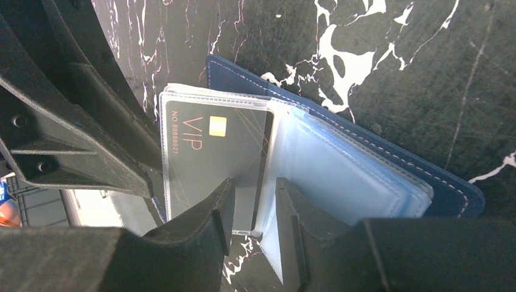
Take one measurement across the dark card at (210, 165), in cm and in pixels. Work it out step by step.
Physical span: about 5.3 cm
Edge pixels: (168, 161), (263, 172)
Span in the image = sqrt((263 - 168)^2 + (172 - 161)^2) = 96 px
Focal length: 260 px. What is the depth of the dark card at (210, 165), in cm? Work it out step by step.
Distance = focal length * physical span / span in the image = 260 * 5.3 / 96 = 14.4 cm
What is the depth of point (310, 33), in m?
0.117
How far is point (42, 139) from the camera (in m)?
0.149
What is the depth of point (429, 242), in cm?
3.2
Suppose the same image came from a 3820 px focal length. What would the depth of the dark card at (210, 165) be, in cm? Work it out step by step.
Distance = focal length * physical span / span in the image = 3820 * 5.3 / 96 = 210.9 cm
